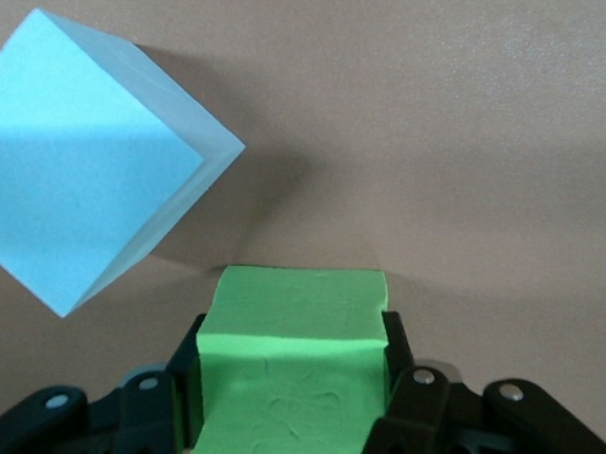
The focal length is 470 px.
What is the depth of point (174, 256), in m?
0.189
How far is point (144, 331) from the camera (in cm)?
19.3
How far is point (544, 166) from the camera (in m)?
0.183
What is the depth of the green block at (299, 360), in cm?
13.2
